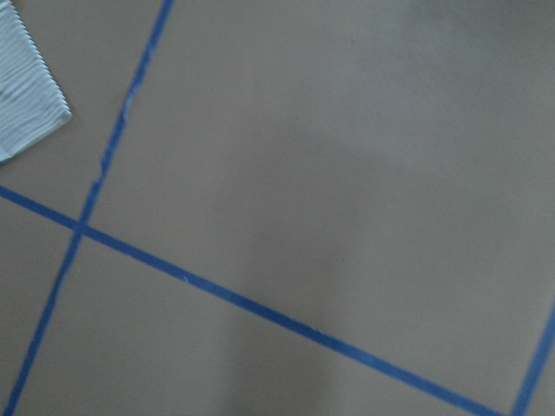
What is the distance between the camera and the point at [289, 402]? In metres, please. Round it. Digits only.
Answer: 0.34
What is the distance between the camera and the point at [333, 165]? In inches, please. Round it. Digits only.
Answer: 14
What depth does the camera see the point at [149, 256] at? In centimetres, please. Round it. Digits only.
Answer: 36
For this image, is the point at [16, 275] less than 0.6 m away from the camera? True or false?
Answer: true
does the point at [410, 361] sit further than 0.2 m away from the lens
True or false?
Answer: true
